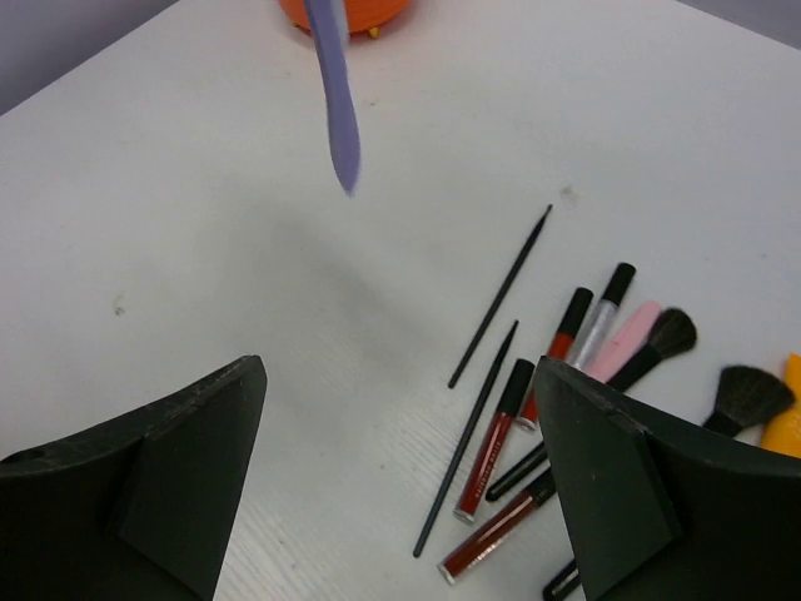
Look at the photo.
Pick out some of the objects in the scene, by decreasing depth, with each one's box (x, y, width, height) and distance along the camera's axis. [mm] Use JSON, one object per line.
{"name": "black eyeliner pencil", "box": [448, 204, 105, 184], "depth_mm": 357}
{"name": "dark red lip gloss tube", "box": [517, 287, 76, 144], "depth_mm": 326}
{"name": "pink plastic tool", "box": [586, 300, 76, 82], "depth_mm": 323}
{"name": "black eyeliner pencil", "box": [413, 321, 105, 236], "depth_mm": 314}
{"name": "black makeup brush", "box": [607, 308, 90, 83], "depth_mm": 312}
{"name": "dark red lip gloss tube", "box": [454, 359, 80, 164], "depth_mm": 307}
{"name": "black eyeliner pencil", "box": [486, 442, 61, 60], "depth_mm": 290}
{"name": "black makeup brush", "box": [543, 366, 252, 235], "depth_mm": 289}
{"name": "yellow object", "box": [761, 354, 40, 104], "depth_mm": 276}
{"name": "dark red lip gloss tube", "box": [438, 470, 118, 115], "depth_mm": 272}

